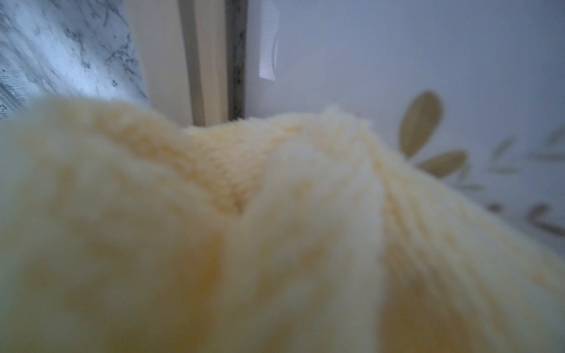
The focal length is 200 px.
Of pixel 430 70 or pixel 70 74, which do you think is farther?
pixel 70 74

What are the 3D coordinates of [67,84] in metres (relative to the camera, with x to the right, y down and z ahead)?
(-0.164, -0.065, 0.155)

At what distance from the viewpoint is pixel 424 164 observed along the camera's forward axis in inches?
2.73

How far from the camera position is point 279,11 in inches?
2.58

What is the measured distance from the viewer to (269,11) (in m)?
0.067

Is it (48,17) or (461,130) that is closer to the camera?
(461,130)

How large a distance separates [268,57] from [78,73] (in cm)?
15.4

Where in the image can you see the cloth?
(244, 244)

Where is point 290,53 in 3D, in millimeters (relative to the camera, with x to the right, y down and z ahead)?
(5, -40, 71)

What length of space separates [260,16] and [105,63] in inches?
4.41

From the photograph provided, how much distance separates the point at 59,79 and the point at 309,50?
0.206 meters

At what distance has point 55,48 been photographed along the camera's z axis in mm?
139

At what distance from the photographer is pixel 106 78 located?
0.417 feet

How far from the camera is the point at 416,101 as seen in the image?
0.196 feet

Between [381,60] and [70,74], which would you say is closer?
[381,60]

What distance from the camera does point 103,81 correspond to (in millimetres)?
130

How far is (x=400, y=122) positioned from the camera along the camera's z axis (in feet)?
0.215
